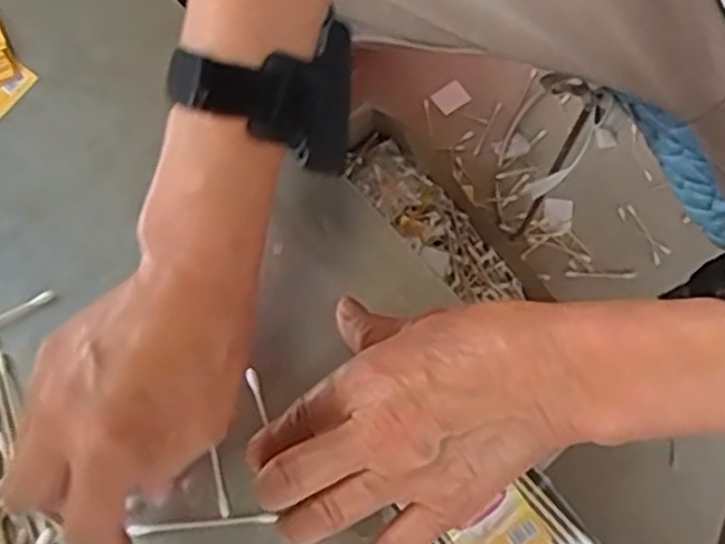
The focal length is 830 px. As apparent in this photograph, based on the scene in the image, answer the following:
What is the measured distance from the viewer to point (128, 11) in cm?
49.2

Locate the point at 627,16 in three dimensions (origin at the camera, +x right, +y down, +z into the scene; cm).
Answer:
(13.7, -13.3, 41.6)

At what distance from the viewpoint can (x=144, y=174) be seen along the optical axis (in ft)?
1.503

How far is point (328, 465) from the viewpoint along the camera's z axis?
1.163 ft

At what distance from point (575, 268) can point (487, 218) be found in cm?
11.0

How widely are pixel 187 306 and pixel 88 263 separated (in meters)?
0.135

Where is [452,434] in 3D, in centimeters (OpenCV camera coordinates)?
(3.7, 6.5, 34.3)

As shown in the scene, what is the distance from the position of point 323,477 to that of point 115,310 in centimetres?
11.0

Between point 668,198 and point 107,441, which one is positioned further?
point 668,198

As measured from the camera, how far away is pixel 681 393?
314 mm

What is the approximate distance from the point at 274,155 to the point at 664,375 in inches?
6.79

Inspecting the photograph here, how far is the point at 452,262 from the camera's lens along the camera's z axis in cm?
86.7

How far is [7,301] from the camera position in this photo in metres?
0.442

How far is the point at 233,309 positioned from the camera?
33.7 cm

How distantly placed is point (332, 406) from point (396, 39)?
0.245 meters

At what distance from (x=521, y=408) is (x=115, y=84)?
29.9 cm

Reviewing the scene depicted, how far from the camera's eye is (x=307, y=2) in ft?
1.053

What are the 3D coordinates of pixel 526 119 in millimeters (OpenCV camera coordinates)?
(191, -179, 947)

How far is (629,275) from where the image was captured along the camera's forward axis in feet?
2.943
